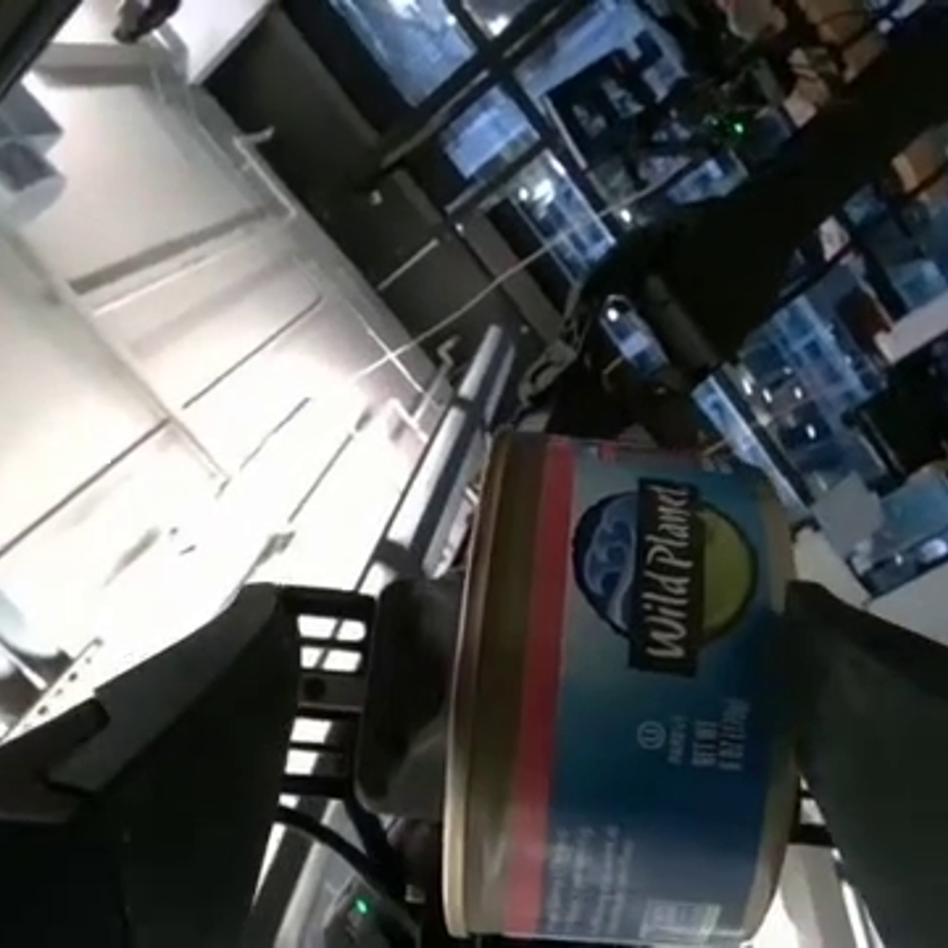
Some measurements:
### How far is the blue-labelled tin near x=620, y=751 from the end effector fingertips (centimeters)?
I'd put it at 1.9 cm.

